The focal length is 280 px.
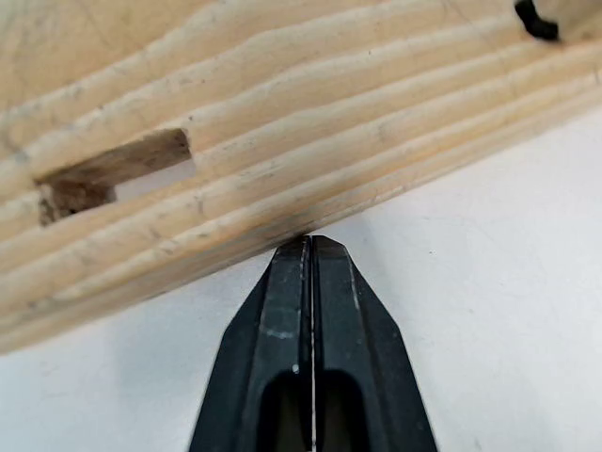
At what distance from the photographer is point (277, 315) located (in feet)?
0.200

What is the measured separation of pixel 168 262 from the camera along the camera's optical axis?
0.071m

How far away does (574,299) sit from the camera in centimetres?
10.2

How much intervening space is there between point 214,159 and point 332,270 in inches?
1.61

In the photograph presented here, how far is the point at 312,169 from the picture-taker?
0.077 m

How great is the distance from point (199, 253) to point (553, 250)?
0.396ft

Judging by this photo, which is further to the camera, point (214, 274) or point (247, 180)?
point (214, 274)

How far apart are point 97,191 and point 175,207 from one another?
0.036 m

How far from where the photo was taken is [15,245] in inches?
2.60

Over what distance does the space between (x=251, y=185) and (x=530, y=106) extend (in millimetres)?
93

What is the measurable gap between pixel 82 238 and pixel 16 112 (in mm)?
36

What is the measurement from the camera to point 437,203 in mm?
101

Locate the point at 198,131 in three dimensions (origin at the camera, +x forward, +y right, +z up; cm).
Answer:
(7.3, -2.8, 2.6)

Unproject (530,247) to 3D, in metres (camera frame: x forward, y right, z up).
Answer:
(0.104, 0.081, -0.005)

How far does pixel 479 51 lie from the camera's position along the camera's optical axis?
0.280ft

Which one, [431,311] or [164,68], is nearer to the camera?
[164,68]

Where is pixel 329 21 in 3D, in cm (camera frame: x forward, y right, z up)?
(7.9, 0.6, 5.8)

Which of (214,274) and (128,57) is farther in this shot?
(214,274)

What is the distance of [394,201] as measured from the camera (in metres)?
0.099

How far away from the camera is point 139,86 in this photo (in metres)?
0.072

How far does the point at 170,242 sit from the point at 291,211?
0.101 feet
